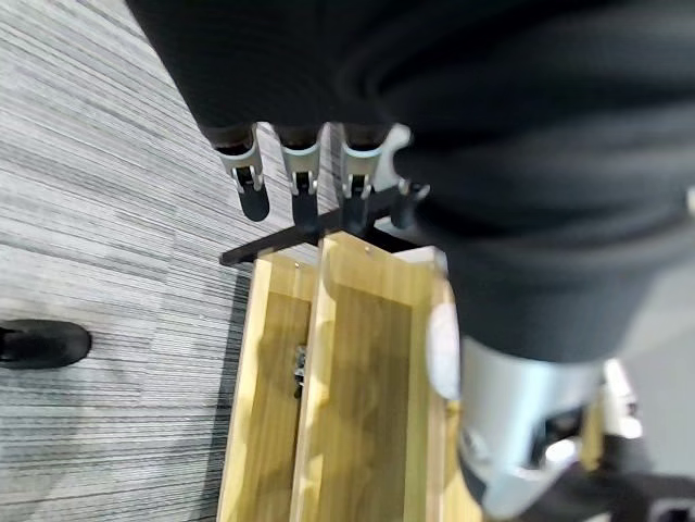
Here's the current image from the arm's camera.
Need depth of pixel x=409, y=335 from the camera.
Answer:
Roughly 0.561 m
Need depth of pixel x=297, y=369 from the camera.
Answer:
Roughly 0.619 m
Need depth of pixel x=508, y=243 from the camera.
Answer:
Roughly 0.068 m
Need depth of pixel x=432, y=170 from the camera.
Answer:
Roughly 0.070 m
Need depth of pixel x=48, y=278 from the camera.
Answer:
Roughly 0.483 m
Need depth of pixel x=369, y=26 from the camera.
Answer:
Roughly 0.052 m
